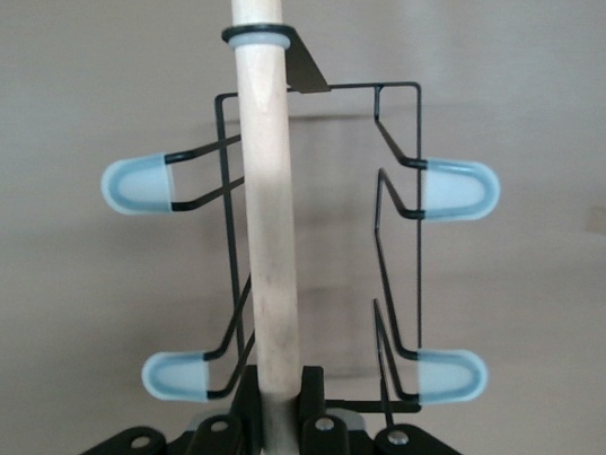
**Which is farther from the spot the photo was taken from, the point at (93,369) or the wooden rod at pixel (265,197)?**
the point at (93,369)

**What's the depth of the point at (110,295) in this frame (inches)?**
15.9 in

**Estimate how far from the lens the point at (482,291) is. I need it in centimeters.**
39.2 cm

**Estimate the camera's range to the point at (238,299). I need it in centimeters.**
39.6 cm

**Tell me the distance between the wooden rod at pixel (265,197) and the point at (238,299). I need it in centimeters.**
28.8 cm

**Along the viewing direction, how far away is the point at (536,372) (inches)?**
15.9 in

